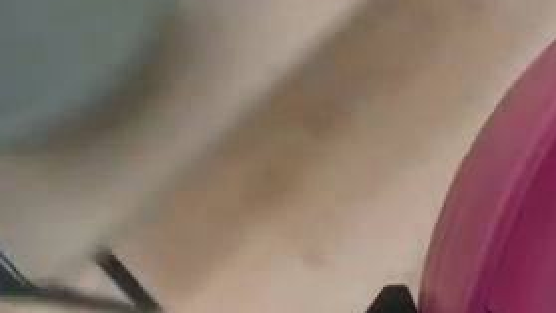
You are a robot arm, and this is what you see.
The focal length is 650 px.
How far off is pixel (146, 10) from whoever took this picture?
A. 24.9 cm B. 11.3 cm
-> A
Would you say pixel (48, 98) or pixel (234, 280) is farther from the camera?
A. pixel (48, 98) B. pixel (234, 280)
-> B
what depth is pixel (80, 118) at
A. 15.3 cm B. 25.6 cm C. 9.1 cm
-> B
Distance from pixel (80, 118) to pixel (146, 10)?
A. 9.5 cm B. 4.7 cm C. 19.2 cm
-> B
